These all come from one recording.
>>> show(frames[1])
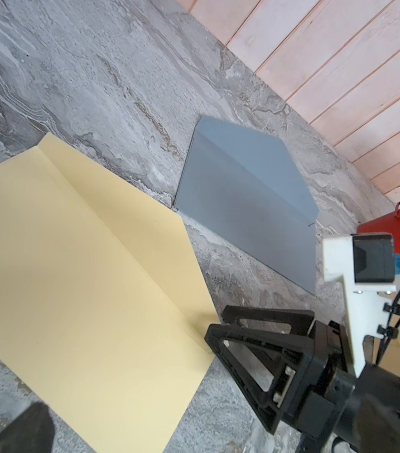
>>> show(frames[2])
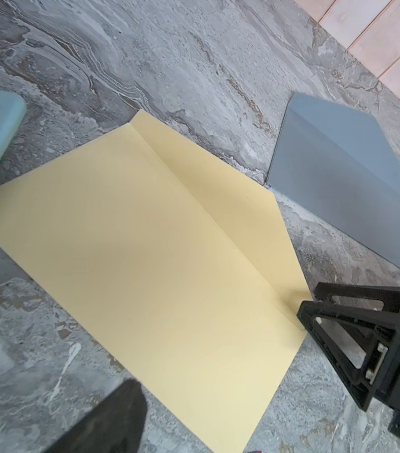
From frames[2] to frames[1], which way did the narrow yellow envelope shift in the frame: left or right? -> Left.
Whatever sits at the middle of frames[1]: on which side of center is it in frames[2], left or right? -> Right.
